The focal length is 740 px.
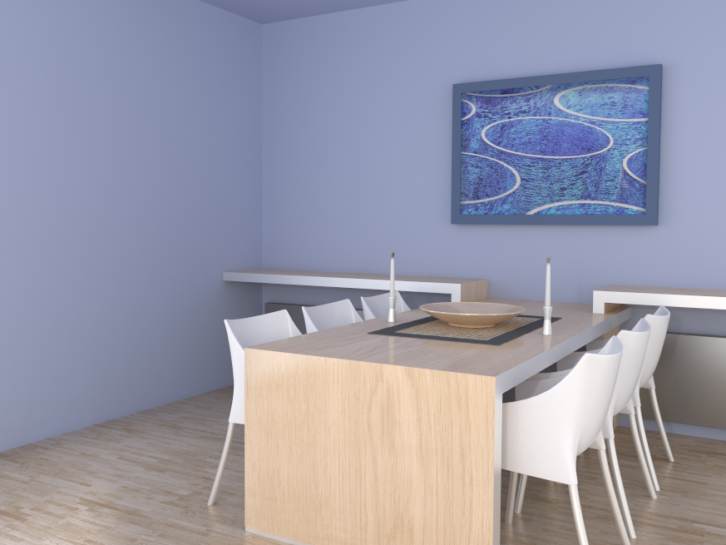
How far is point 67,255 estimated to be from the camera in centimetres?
412

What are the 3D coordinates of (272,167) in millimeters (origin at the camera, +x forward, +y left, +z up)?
(5589, 690, 797)

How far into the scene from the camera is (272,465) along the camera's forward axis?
279 centimetres

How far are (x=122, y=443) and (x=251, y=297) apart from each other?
1813 millimetres

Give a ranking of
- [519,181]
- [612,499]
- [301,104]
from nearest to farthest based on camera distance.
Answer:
[612,499]
[519,181]
[301,104]

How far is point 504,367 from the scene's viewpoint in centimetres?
248

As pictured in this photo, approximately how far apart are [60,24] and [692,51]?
3.50 m

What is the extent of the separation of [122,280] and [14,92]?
1.25 m

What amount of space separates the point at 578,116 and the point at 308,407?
8.70ft

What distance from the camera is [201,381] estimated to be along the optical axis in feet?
16.8

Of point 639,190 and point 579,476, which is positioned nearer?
point 579,476

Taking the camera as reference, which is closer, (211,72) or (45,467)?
(45,467)

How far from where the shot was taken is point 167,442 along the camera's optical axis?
13.2 ft

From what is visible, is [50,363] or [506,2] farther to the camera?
[506,2]

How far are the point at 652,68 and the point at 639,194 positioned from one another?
27.7 inches

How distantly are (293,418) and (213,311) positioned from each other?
8.61 ft

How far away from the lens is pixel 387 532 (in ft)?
8.38

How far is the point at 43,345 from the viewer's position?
13.2 feet

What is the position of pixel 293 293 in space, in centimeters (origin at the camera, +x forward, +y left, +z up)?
(555, 53, -16)

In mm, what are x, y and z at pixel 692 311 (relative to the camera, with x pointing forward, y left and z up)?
(4196, -1857, -220)

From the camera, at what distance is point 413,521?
2.50m

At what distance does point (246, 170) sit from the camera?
215 inches

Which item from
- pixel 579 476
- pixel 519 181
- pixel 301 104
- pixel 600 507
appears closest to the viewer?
pixel 600 507
